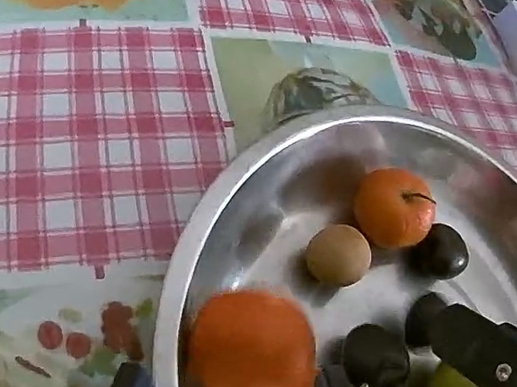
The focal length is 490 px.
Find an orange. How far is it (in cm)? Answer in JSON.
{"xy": [393, 205], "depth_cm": 19.6}
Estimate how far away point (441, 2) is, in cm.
32.3
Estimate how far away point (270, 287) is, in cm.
19.3
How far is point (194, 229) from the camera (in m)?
0.159
